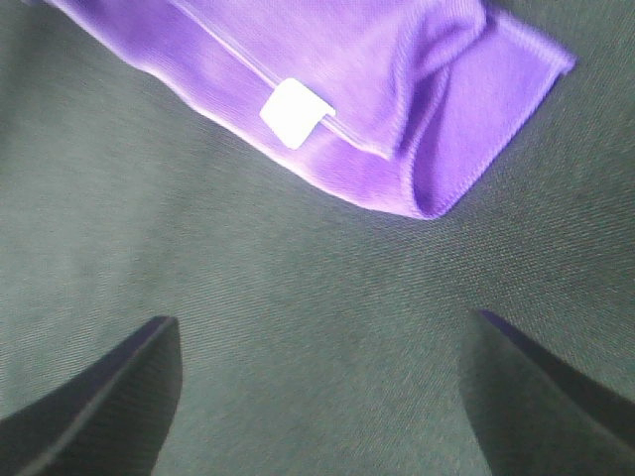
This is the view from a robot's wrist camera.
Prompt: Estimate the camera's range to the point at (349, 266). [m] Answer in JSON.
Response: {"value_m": 0.279}

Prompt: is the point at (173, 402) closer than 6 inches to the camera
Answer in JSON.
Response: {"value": true}

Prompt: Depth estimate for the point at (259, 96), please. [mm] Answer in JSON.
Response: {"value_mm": 269}

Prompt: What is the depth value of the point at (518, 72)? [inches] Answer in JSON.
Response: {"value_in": 9.5}

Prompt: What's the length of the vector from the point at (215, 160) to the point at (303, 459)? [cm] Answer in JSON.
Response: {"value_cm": 18.4}

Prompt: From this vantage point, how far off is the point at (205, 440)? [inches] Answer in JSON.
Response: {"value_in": 12.3}

